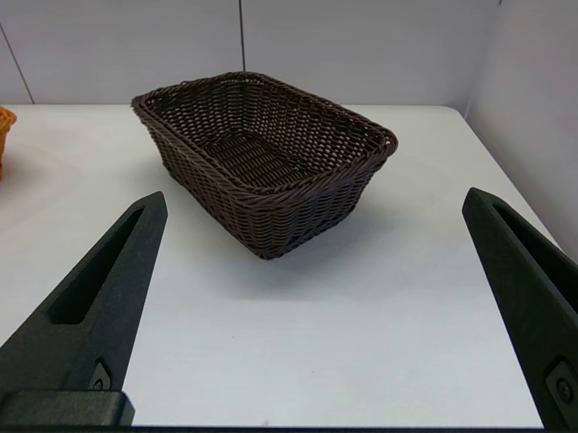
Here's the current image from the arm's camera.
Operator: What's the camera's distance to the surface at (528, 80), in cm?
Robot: 50.3 centimetres
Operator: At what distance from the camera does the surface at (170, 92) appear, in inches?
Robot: 19.2 inches
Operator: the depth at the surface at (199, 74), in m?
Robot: 0.650 metres
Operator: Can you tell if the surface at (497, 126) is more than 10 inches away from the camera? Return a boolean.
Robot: true
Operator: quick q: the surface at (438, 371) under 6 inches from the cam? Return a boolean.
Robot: false
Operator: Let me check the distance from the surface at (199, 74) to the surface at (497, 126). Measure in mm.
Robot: 476 millimetres
